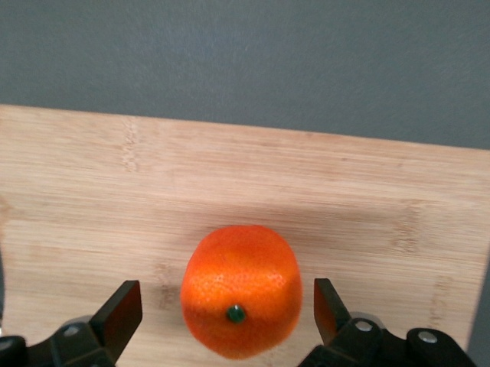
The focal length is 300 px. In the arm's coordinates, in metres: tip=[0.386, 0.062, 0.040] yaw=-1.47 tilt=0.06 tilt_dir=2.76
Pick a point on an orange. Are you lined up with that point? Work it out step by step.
Orange: pixel (242, 290)
Where the gripper would land: (228, 298)
Offset right in the picture ≈ 0.009 m
Offset up in the picture ≈ 0.016 m
Picture right, in the arm's axes = (cos(yaw), sin(yaw)) = (cos(-1.47), sin(-1.47)) = (0.101, -0.995)
Picture up, in the arm's axes = (-sin(yaw), cos(yaw)) = (0.995, 0.101)
Move = offset right × picture right + offset up × picture up = 0.009 × (0.101, -0.995) + 0.016 × (0.995, 0.101) = (0.017, -0.007) m
Goal = tip + move = (0.386, 0.062) + (0.017, -0.007) = (0.403, 0.055) m
Distance to move = √(0.017² + (-0.007)²) = 0.018 m
Lined up (within 0.02 m)? 0.018 < 0.02, so yes
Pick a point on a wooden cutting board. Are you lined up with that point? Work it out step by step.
Wooden cutting board: pixel (111, 198)
Where the gripper would land: (228, 298)
Offset right in the picture ≈ -0.078 m
Offset up in the picture ≈ 0.051 m
Picture right, in the arm's axes = (cos(yaw), sin(yaw)) = (cos(-1.47), sin(-1.47)) = (0.101, -0.995)
Picture up, in the arm's axes = (-sin(yaw), cos(yaw)) = (0.995, 0.101)
Move = offset right × picture right + offset up × picture up = -0.078 × (0.101, -0.995) + 0.051 × (0.995, 0.101) = (0.043, 0.083) m
Goal = tip + move = (0.386, 0.062) + (0.043, 0.083) = (0.429, 0.145) m
Distance to move = √(0.043² + 0.083²) = 0.093 m
Lined up (within 0.02 m)? 0.093 ≥ 0.02, so no
